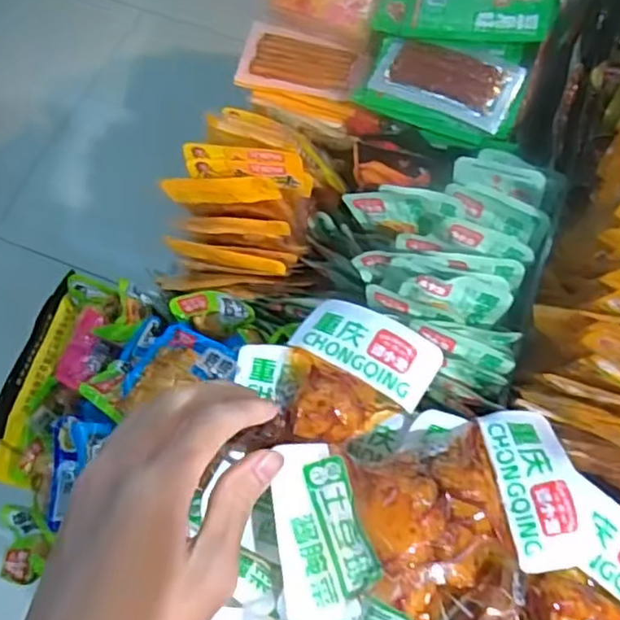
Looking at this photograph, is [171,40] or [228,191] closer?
[228,191]

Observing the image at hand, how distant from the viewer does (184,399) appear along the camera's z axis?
0.999 ft

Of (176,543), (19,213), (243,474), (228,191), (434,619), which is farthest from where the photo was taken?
(19,213)

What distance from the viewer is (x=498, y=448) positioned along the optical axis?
1.149 feet

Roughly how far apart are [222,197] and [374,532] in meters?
0.276

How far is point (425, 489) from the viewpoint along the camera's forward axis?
1.093 ft

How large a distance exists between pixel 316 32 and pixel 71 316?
0.326m

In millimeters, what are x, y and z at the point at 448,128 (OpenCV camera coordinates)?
(113, -147, 508)

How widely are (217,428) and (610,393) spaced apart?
0.763 ft

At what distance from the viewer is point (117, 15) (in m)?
1.695

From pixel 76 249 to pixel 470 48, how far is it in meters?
1.412

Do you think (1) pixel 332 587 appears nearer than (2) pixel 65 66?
Yes

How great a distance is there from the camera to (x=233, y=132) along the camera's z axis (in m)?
0.525

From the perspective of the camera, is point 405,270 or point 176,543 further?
point 405,270

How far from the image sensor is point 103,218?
1760 millimetres

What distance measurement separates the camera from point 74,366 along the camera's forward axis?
466 millimetres

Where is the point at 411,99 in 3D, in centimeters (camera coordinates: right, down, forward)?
(8.2, -17.0, 50.8)

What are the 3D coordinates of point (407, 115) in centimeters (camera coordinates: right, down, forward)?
(8.0, -16.0, 51.6)

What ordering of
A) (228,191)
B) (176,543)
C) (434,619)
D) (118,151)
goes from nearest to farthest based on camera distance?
(176,543), (434,619), (228,191), (118,151)

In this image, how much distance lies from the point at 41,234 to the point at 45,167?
18.2cm

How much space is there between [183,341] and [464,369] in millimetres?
188

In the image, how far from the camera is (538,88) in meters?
0.522

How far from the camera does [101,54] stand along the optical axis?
1.690 m
